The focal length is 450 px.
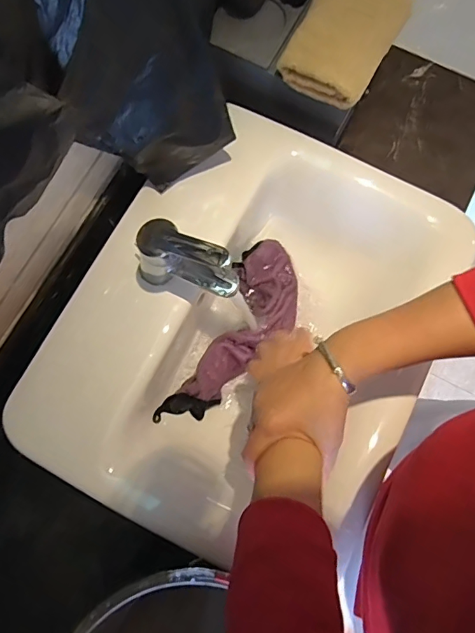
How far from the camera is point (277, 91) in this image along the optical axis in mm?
654

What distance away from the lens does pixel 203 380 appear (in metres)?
0.61

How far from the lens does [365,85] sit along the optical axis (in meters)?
0.58

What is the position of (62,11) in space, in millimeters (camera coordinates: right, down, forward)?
(-136, -237, 357)

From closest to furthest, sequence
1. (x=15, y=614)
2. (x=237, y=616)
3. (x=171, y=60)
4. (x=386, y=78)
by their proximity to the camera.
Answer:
1. (x=237, y=616)
2. (x=171, y=60)
3. (x=15, y=614)
4. (x=386, y=78)

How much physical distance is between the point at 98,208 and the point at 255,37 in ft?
1.05

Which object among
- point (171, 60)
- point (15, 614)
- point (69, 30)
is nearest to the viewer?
point (69, 30)

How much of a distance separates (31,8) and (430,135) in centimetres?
63.8

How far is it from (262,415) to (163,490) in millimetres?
208

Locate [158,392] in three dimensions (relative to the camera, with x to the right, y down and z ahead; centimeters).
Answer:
(-10.8, 10.5, 62.5)

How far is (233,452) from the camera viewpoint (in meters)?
0.62

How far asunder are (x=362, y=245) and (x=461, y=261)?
0.439 feet

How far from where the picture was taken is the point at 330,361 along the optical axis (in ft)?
1.31

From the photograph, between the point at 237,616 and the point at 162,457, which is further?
the point at 162,457

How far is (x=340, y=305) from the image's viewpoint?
682 mm

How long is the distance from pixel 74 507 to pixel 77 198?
41.2cm

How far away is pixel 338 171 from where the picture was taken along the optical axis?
2.099ft

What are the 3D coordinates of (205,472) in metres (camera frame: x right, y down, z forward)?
(-0.040, 0.193, 0.560)

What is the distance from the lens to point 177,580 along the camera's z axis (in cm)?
42.1

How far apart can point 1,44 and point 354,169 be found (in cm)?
44.9

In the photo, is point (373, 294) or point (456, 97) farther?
point (456, 97)

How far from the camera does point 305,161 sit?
2.106 feet

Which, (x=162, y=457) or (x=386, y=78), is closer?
(x=162, y=457)
